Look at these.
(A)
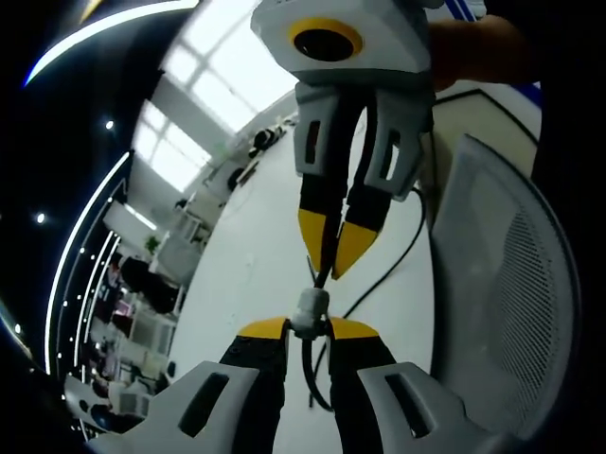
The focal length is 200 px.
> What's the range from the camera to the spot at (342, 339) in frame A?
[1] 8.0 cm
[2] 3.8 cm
1
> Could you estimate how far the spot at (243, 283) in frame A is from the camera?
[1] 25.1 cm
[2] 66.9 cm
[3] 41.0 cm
2
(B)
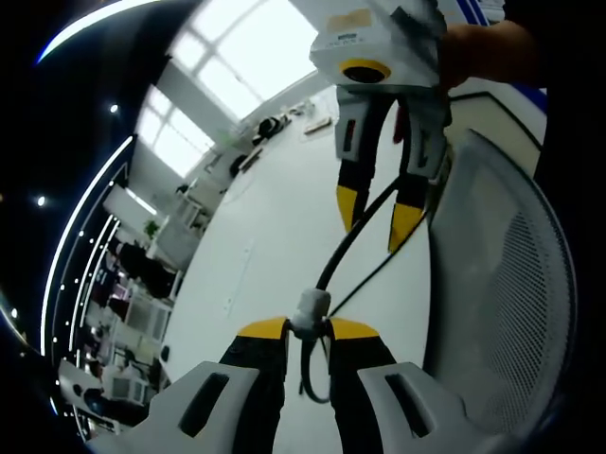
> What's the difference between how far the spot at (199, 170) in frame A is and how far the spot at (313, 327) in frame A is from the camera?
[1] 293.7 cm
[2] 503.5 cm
1
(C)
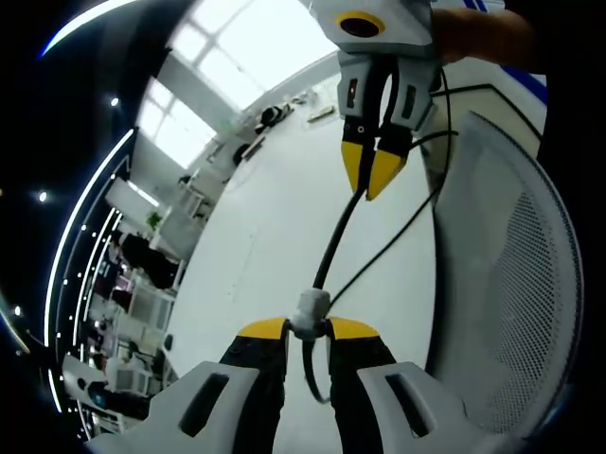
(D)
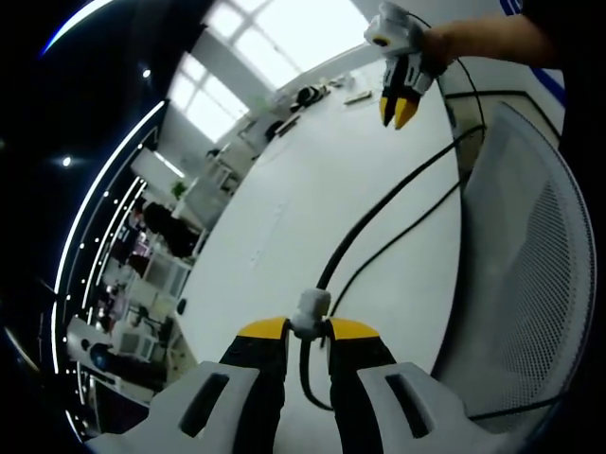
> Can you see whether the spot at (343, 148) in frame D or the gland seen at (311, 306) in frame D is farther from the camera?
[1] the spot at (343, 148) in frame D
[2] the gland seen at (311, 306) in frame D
1
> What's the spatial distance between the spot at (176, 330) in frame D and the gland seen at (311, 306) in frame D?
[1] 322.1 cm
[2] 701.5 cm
1
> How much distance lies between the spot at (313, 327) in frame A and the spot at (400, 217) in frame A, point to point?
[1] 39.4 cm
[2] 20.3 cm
1
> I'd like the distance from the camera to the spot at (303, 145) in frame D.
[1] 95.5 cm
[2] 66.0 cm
1
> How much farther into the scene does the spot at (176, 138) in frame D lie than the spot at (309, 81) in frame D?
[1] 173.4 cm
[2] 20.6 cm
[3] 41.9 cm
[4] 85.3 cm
1
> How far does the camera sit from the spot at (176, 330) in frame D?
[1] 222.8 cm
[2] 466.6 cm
1
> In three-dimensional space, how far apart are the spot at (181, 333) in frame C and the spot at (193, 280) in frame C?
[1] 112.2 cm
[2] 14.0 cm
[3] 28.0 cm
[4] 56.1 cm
3
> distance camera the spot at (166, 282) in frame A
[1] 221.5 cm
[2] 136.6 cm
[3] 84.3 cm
1
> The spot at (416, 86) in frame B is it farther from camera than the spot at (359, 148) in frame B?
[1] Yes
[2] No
2
